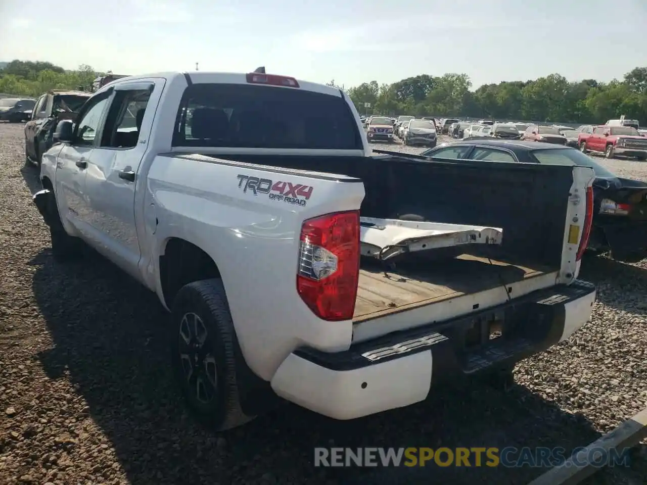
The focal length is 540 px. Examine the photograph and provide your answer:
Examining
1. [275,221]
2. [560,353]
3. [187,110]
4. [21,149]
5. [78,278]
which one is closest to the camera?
[275,221]

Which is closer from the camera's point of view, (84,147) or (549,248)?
(549,248)

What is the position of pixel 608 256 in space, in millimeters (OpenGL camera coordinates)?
(3708, -181, -7027)

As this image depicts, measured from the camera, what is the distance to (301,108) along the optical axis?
4.25 metres

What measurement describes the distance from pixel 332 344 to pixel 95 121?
3.63 meters

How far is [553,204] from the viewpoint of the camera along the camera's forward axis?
3262 millimetres

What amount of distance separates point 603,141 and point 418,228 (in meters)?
29.8

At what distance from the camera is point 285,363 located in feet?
7.71

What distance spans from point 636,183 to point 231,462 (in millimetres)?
6222

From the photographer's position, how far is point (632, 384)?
390 cm

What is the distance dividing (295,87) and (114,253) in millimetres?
1896

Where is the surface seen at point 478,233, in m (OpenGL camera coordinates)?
(0.91, 0.05, -3.15)

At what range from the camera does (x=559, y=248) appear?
10.8ft

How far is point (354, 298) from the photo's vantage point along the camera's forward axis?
89.7 inches

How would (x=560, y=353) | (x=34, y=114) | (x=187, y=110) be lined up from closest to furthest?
(x=187, y=110)
(x=560, y=353)
(x=34, y=114)

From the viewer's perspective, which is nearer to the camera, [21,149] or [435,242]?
[435,242]

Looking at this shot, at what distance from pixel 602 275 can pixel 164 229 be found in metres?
5.79

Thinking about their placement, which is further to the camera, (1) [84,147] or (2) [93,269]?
(2) [93,269]

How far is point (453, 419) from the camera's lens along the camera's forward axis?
130 inches

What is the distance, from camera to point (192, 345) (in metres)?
2.99

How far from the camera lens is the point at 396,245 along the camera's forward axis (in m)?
3.13

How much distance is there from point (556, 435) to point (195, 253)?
2382 mm

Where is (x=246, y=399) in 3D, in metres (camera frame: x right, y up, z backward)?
(-0.38, -0.77, -2.66)
